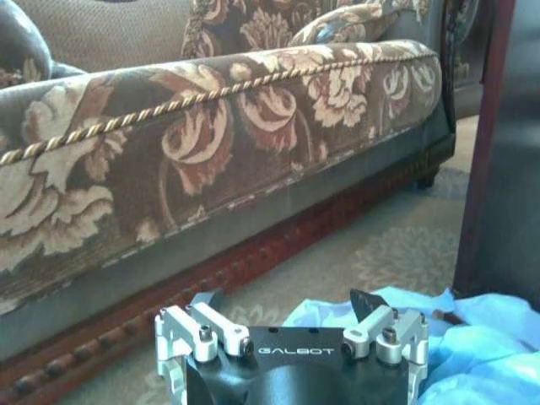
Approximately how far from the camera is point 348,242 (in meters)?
0.943

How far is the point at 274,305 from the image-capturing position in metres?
0.731

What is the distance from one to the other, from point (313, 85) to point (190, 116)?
286mm

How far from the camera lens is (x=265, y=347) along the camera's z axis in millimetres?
125

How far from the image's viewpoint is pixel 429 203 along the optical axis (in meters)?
1.116

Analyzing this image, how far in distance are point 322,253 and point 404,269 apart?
0.809ft

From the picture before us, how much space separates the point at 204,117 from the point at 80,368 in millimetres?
405

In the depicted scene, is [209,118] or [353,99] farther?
[353,99]

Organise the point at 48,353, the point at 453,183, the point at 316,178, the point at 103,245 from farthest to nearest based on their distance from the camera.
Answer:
the point at 453,183, the point at 316,178, the point at 48,353, the point at 103,245

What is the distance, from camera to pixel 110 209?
0.409 metres

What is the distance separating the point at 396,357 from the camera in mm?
118

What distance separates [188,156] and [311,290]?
46.1cm

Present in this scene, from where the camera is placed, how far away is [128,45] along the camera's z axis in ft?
3.691

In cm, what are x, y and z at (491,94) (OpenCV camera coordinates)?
(39.0, -14.9, 49.0)

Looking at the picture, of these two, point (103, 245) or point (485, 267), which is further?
point (485, 267)

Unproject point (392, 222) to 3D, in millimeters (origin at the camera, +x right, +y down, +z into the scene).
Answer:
(444, 48, 1029)

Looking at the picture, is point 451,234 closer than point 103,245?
No

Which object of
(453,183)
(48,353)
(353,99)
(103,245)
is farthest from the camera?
(453,183)

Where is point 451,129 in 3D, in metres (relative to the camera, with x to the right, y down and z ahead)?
(0.769, -0.247, 1.184)

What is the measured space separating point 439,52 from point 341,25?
0.408 metres

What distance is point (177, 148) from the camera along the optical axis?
45.9cm

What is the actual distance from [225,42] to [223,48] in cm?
1.9

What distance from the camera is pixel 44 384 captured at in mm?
462
